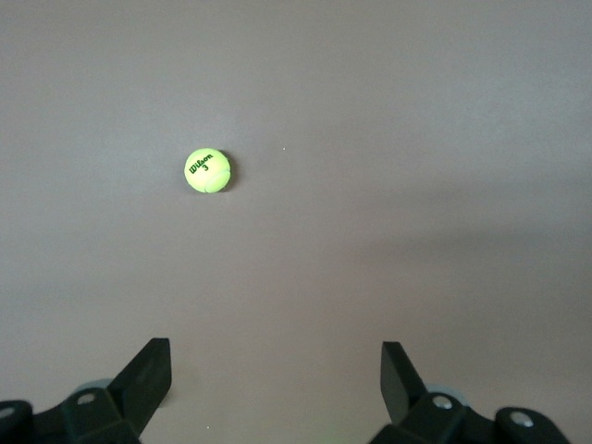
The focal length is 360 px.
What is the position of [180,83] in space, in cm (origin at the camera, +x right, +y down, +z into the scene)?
(-18.8, -22.7, 56.9)

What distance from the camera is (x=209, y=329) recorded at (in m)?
0.636

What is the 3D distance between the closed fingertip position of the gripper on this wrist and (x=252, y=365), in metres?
0.522

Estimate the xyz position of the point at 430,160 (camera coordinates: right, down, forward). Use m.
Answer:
(0.212, -0.105, 0.575)

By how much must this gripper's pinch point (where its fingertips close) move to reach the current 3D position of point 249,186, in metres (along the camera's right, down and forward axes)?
(-0.071, -0.128, 0.428)

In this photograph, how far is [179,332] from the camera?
63.9 cm

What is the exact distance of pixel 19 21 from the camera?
0.562 m

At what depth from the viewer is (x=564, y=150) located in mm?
566

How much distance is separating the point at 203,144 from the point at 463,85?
42.4 cm

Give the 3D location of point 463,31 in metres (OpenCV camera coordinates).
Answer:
(0.252, -0.297, 0.543)

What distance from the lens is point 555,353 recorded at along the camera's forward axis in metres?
0.622

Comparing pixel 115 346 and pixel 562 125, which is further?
pixel 115 346

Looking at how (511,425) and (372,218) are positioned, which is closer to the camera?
(511,425)

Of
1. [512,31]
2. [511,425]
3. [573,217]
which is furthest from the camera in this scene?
[573,217]

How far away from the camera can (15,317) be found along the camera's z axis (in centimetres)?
64.5

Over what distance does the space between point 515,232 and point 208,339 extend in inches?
21.95

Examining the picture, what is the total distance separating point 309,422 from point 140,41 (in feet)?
2.347

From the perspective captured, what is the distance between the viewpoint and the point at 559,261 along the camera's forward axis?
595 mm

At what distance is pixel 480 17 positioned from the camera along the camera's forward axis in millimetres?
539

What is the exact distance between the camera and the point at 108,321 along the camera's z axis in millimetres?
641

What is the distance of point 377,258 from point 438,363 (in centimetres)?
22.4

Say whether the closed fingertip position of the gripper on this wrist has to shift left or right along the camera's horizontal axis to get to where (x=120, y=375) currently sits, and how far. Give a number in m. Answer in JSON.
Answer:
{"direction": "left", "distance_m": 0.051}

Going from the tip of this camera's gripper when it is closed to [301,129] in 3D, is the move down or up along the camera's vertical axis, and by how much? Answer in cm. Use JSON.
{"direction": "up", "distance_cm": 21.6}

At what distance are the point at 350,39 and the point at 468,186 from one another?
0.299 metres

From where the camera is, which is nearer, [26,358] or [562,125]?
[562,125]

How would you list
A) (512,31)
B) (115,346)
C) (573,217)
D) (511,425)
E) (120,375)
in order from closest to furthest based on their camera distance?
(511,425), (120,375), (512,31), (573,217), (115,346)

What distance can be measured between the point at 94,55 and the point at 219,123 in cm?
22.5
